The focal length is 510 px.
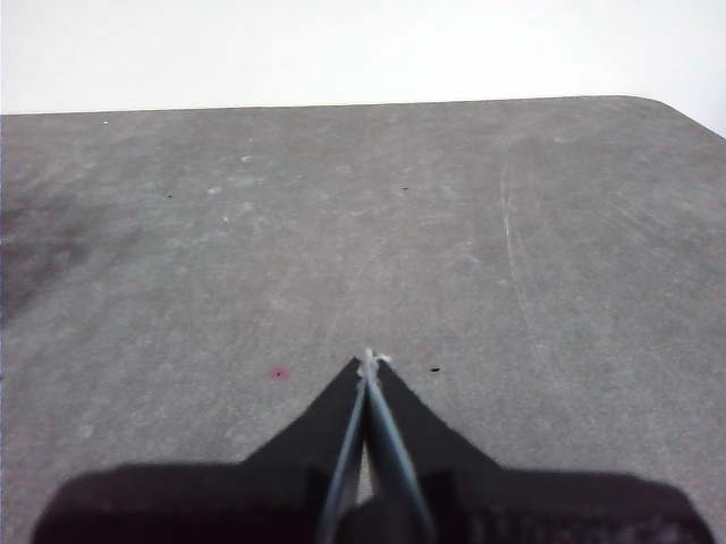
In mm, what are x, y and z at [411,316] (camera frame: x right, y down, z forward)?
(26, 30, 334)

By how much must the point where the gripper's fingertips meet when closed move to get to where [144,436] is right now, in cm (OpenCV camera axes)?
(-11.6, 5.4, 13.6)

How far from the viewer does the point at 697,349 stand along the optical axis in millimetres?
305

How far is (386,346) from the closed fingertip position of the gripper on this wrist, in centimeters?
18.9

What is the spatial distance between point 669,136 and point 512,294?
0.394 metres

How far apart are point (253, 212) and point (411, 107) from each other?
35.5 cm

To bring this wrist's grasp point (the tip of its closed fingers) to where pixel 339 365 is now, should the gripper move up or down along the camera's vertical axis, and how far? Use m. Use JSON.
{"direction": "down", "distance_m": 0.026}

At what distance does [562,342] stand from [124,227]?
361 mm

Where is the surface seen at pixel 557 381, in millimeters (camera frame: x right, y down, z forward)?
(103, 62, 286)

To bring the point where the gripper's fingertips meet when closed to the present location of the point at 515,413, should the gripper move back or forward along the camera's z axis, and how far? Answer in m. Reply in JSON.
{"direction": "forward", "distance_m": 0.145}

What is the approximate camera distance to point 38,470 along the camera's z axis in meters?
0.243

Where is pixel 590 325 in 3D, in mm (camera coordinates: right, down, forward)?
(138, 35, 324)

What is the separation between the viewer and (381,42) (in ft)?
2.232

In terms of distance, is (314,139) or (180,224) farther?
(314,139)

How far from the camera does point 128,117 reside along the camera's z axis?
700 mm

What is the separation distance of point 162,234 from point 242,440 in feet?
0.773

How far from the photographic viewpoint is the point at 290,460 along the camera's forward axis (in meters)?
0.079

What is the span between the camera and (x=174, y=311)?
1.125ft

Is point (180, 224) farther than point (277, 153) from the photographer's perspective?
No

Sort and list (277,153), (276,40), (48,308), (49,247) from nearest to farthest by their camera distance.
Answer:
(48,308)
(49,247)
(277,153)
(276,40)

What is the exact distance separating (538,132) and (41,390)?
565mm

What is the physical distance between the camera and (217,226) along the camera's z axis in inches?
17.32

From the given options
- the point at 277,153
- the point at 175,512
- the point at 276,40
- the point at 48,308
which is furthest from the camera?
the point at 276,40

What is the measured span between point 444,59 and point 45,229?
0.519 meters

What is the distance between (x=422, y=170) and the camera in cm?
53.3

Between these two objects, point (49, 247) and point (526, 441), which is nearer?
point (526, 441)

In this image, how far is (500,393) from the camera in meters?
0.278
